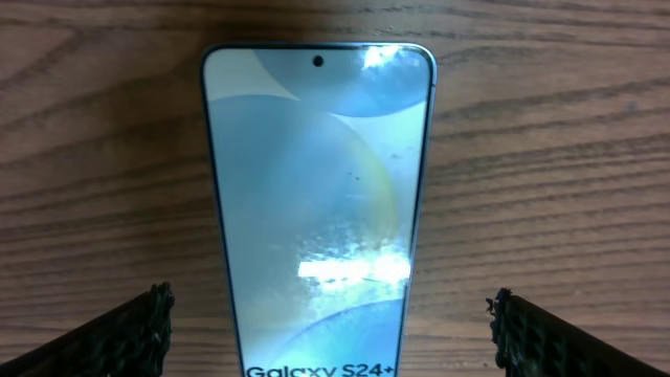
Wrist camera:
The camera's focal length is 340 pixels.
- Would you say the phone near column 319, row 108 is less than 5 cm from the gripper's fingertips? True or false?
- false
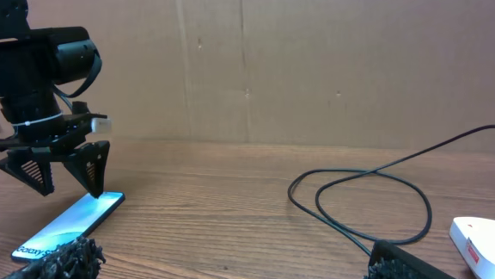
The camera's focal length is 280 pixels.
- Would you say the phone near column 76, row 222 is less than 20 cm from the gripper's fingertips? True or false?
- false
